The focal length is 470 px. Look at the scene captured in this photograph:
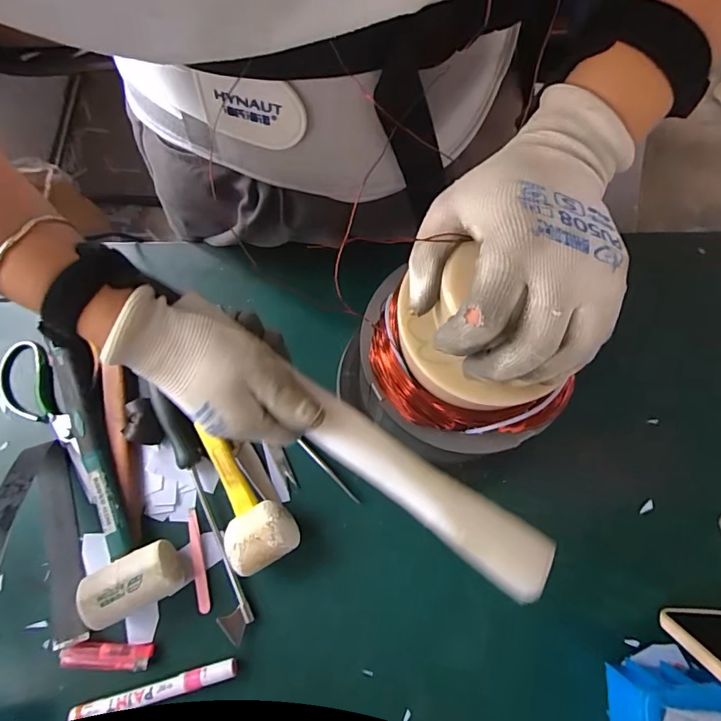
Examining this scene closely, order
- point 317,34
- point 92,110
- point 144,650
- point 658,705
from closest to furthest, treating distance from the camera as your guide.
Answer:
point 317,34 < point 658,705 < point 144,650 < point 92,110

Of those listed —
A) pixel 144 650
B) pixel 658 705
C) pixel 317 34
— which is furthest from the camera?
pixel 144 650

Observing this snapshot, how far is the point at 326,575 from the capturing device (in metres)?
0.441

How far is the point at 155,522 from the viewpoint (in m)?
0.454

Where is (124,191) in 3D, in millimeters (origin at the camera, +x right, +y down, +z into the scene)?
(-761, -546, 1506)

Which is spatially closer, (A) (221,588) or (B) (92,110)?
(A) (221,588)

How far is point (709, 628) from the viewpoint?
1.396 ft

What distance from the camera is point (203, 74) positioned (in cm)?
28.0

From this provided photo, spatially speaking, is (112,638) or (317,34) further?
(112,638)

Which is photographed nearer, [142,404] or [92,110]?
[142,404]

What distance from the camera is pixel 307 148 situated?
1.032 feet

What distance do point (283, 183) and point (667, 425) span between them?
0.434 m

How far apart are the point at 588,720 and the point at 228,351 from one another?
1.453ft

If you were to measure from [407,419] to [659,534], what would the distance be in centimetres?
30.6

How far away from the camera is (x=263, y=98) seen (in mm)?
286

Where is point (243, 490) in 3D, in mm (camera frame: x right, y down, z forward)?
(-108, 120, 431)

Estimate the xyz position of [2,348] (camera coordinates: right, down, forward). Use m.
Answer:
(-0.396, -0.013, 0.516)

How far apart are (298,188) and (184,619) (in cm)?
39.1

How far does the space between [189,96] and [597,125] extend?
0.808 ft

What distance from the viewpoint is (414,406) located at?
1.035ft

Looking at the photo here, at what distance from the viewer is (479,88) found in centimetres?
33.5

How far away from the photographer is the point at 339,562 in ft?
1.458

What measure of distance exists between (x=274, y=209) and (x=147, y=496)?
0.989ft
